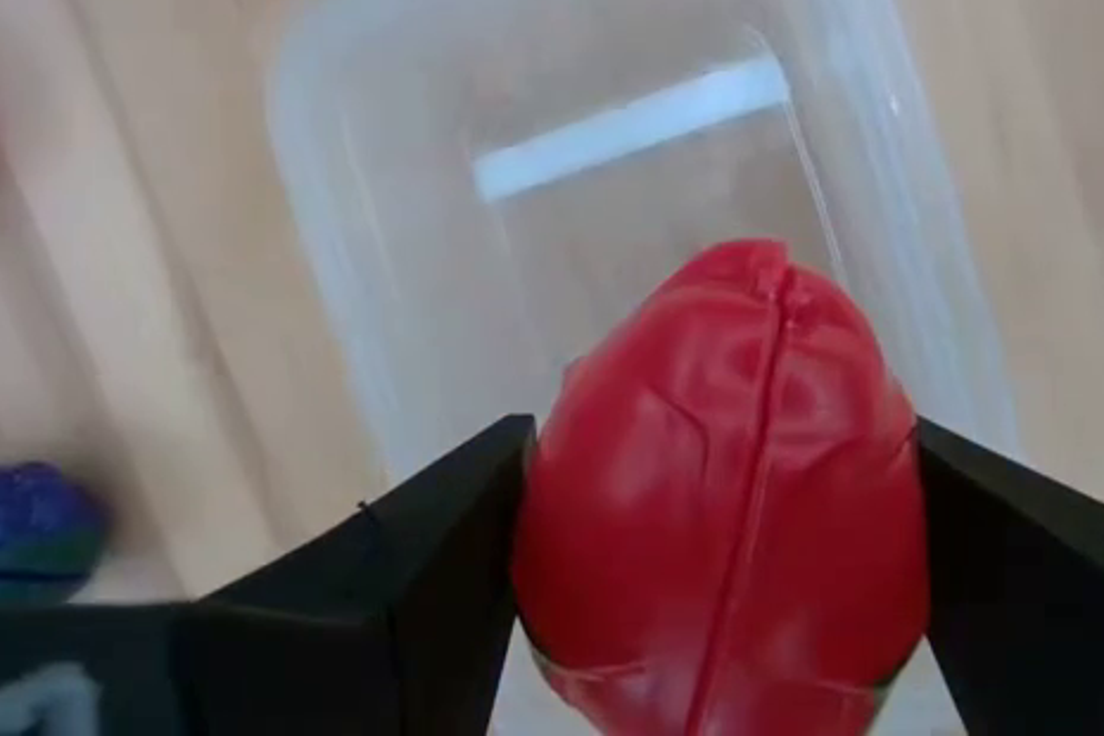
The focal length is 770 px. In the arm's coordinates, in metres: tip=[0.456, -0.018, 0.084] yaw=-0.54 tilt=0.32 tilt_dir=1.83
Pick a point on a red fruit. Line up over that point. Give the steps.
Red fruit: pixel (725, 476)
Where the gripper would land: (704, 442)
Error right in the picture ≈ 0.007 m
Error up in the picture ≈ 0.009 m, after correcting for the viewing angle (in raw pixels, the point is below the landing spot)
Picture right, in the arm's axes = (cos(yaw), sin(yaw)) = (cos(-0.54), sin(-0.54)) = (0.858, -0.514)
Picture up, in the arm's axes = (-sin(yaw), cos(yaw)) = (0.514, 0.858)
Move = error right × picture right + error up × picture up = 0.007 × (0.858, -0.514) + 0.009 × (0.514, 0.858) = (0.011, 0.004) m
Target = tip + move = (0.456, -0.018) + (0.011, 0.004) = (0.467, -0.014) m
Length of the move = √(0.011² + 0.004²) = 0.012 m
Lined up before the move (within 0.02 m)? 0.012 < 0.02, so yes
